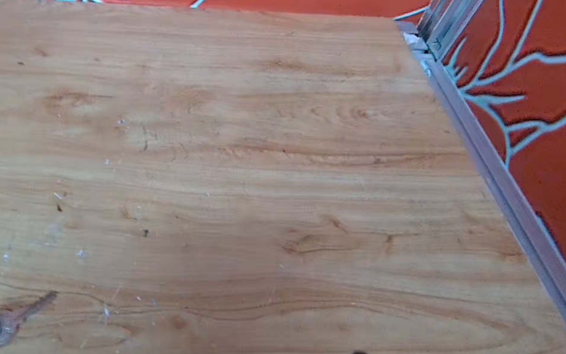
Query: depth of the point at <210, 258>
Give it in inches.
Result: 11.3 in, roughly.
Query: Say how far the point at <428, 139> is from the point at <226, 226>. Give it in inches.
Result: Estimated: 8.5 in.
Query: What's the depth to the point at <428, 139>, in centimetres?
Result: I'd estimate 42.0 cm.
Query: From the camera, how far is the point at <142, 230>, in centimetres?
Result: About 28.3 cm from the camera.
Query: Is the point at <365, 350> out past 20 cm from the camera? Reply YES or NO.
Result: YES
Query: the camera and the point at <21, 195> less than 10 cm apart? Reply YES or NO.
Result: NO
